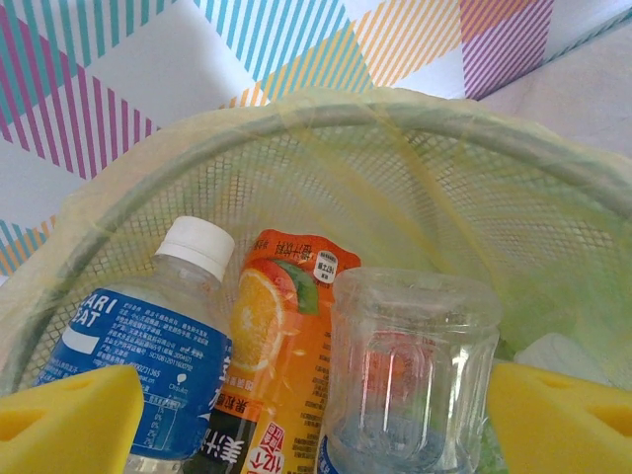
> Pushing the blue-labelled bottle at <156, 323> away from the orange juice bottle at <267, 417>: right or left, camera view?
left
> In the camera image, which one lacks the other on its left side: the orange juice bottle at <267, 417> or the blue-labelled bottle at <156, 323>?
the blue-labelled bottle
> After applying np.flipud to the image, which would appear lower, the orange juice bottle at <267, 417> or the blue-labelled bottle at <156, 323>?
the blue-labelled bottle
